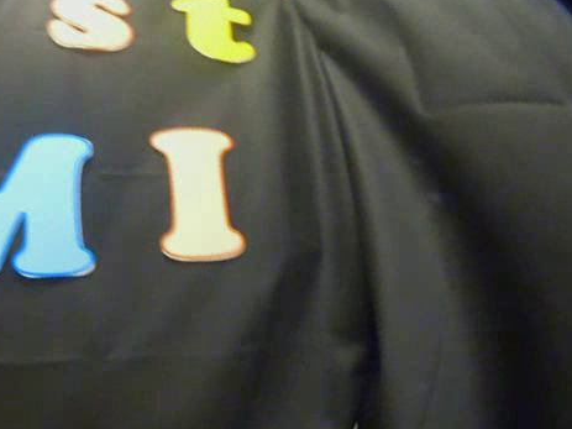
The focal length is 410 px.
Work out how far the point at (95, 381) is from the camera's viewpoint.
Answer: About 58.0 cm.
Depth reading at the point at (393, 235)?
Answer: About 83.6 cm.
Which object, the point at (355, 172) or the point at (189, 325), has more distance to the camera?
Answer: The point at (355, 172).
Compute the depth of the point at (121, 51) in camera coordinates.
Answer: About 78.4 cm.
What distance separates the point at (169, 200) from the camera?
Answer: About 74.5 cm.
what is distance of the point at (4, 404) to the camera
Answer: About 47.4 cm.
